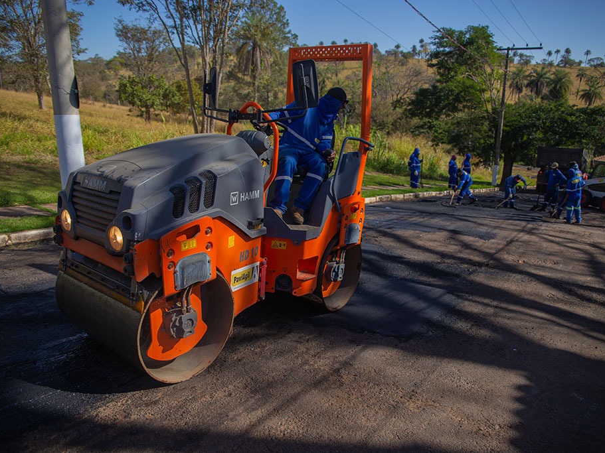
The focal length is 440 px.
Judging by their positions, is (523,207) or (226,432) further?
(523,207)

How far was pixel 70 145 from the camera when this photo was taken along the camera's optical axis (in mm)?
6092

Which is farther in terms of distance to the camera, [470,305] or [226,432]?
[470,305]

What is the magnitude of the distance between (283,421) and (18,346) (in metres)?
2.40

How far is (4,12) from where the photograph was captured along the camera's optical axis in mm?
21139

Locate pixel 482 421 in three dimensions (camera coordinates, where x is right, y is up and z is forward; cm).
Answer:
(132, -143, 315)

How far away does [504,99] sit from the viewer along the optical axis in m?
25.5

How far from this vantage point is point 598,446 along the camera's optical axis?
2.95m

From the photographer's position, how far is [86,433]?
2737 mm

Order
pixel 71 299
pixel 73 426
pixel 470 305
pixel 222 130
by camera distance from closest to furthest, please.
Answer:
pixel 73 426 → pixel 71 299 → pixel 470 305 → pixel 222 130

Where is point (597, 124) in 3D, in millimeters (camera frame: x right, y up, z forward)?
(17854, 6197, 25887)

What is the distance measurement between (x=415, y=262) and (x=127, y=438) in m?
5.63

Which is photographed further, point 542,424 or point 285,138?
point 285,138

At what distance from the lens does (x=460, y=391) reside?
3.52m

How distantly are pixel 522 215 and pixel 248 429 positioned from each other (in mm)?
13920

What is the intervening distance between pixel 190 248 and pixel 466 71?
38.5 meters

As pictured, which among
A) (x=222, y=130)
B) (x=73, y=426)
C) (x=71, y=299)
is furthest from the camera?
(x=222, y=130)

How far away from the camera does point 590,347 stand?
14.9ft

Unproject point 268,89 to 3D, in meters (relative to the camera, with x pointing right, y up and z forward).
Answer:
(-3.08, 12.49, 39.81)

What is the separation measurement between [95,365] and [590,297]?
6451 mm

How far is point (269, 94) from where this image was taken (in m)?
40.7

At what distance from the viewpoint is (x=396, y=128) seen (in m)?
41.8

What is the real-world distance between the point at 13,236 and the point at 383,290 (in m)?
5.61
